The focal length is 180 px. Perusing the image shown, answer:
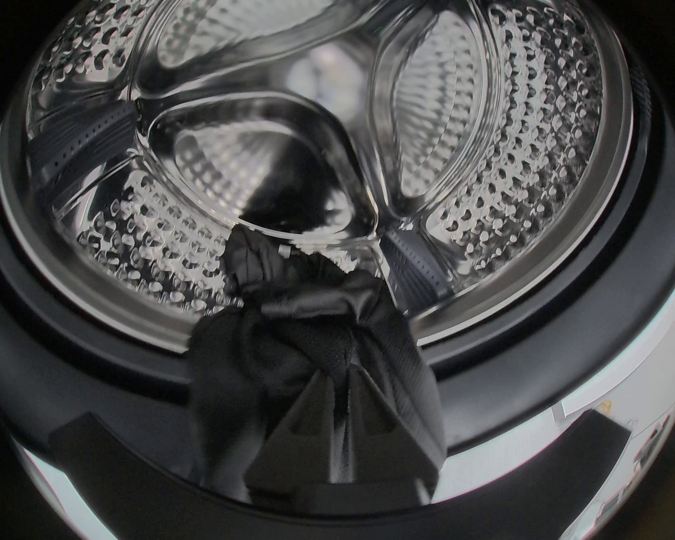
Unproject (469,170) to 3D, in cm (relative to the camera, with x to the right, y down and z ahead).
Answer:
(21.8, -16.3, 23.6)

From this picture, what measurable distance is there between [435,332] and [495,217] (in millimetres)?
210

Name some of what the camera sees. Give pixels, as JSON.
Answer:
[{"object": "drum", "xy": [436, 105]}]

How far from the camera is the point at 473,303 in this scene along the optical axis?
11.9cm

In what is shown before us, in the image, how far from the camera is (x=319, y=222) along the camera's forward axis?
0.314m

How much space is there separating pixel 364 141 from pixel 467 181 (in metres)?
0.186

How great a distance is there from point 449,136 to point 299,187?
0.834 feet

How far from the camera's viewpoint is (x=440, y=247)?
0.264 m

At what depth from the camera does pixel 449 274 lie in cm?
23.5

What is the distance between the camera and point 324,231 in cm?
33.2

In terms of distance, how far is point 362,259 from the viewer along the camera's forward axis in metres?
0.320

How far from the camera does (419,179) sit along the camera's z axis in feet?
0.894

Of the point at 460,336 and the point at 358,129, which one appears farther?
the point at 358,129

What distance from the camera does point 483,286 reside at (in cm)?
12.9

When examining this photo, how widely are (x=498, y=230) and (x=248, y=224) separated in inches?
15.16

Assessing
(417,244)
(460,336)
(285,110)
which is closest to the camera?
(460,336)

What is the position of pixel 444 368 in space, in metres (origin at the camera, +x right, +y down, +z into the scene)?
(0.072, 0.067, 0.104)

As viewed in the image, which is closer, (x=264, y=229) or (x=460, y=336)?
(x=460, y=336)
